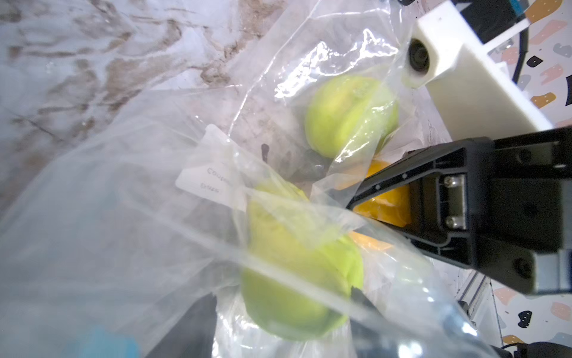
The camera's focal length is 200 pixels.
How far am I from the green pear located at (346, 120), measured at the fingertips?
(A) 0.116 m
(B) 0.064 m
(C) 0.210 m

A

